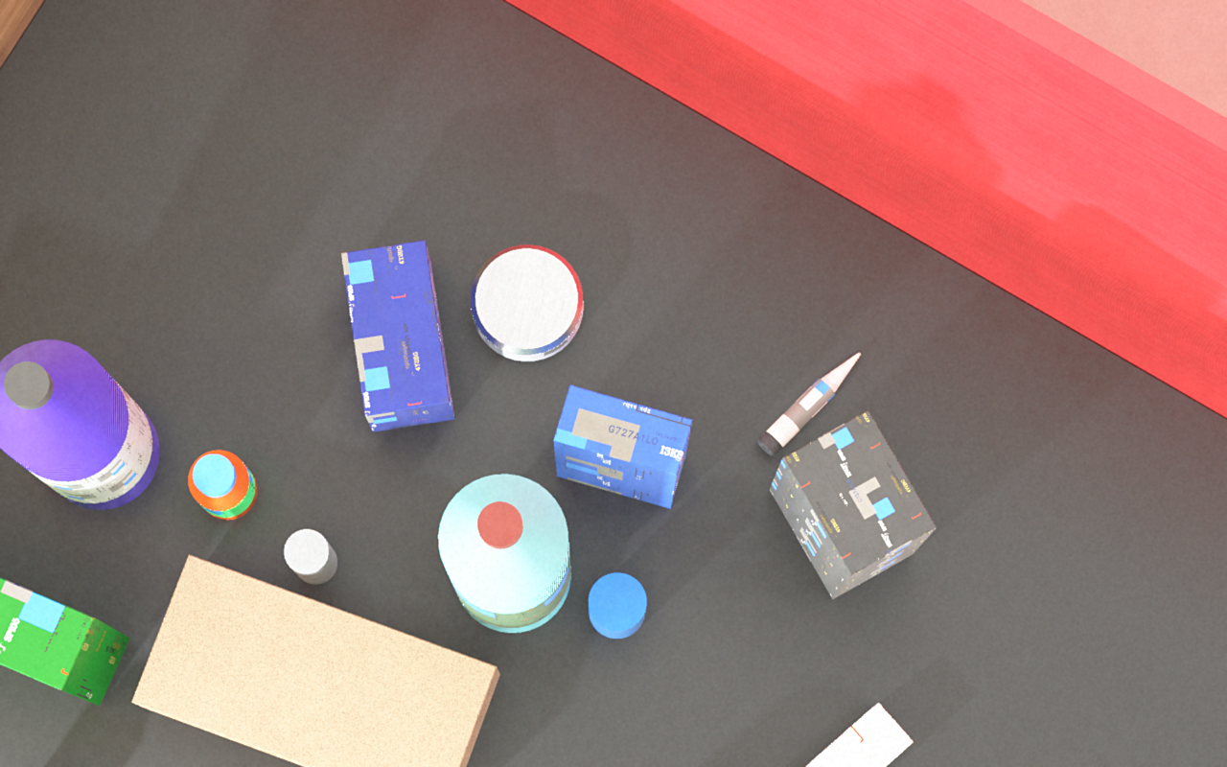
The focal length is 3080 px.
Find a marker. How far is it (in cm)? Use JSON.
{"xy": [804, 409], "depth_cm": 232.3}
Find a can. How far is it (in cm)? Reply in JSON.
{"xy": [526, 302], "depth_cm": 231.7}
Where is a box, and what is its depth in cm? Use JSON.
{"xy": [850, 504], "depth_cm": 215.7}
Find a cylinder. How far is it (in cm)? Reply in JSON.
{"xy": [311, 556], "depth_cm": 224.3}
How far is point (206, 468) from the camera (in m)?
2.24
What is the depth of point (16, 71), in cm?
238.1
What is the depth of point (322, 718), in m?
2.22
